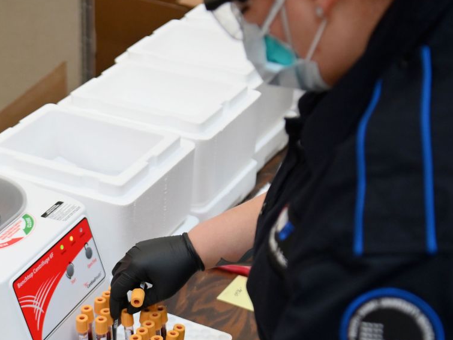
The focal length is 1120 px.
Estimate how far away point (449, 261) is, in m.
0.942
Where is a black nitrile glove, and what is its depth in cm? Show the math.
Location: (153, 271)
Edge pixels: (110, 298), (193, 247)
Size in the image = √((193 - 110)² + (298 - 247)²) = 97 px
Real size ≈ 12.4 cm
Distance from the camera = focal length × real size / size in the image = 1120 × 12.4 / 97 = 143.2 cm
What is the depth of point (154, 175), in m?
1.562
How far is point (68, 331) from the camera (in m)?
1.434
